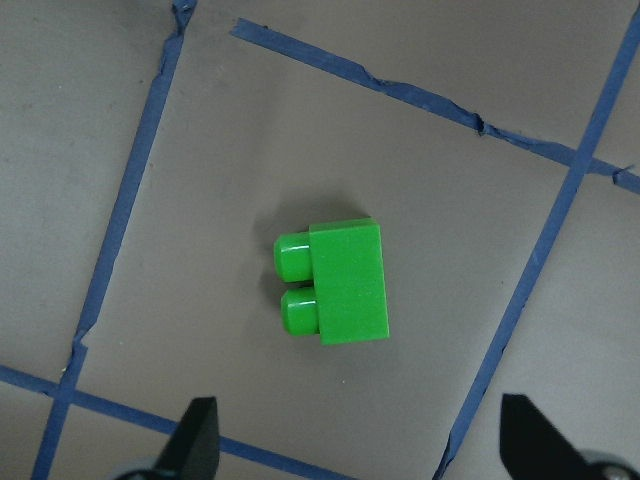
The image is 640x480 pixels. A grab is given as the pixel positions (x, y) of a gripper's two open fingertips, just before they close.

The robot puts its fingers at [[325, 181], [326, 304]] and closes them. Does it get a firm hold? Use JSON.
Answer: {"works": false, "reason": "finger_hits_object"}

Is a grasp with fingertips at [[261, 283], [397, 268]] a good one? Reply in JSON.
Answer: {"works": true}

